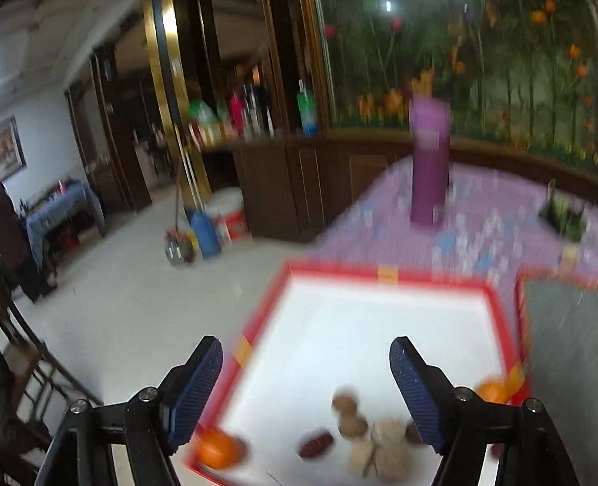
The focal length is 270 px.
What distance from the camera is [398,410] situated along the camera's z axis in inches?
7.12

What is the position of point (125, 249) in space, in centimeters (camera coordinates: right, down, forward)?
(-172.4, 2.9, 229.0)

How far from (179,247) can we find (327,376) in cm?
185.1

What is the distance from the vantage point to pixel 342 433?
6.28 inches

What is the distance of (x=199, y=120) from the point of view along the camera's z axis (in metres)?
1.707

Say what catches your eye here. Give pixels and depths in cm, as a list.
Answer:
- fruits (353, 427): 15.9 cm
- purple-clothed bench (483, 217): 45.2 cm
- red-rimmed white tray (388, 276): 30.5 cm

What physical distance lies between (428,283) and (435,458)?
20.1 centimetres

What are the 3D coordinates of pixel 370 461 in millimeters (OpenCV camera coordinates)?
(47, 144, 131)

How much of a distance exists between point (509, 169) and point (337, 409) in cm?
148.5

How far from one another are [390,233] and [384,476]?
1.238ft

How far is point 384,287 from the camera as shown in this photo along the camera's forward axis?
30.9 centimetres

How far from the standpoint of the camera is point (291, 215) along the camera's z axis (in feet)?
5.685

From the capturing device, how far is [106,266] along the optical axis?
2085 mm

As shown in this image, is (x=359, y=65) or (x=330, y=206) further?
(x=330, y=206)

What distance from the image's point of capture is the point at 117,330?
4.445 ft

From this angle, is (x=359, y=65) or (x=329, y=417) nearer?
(x=329, y=417)

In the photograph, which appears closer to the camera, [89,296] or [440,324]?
[440,324]

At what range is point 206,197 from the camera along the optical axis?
2.078 metres
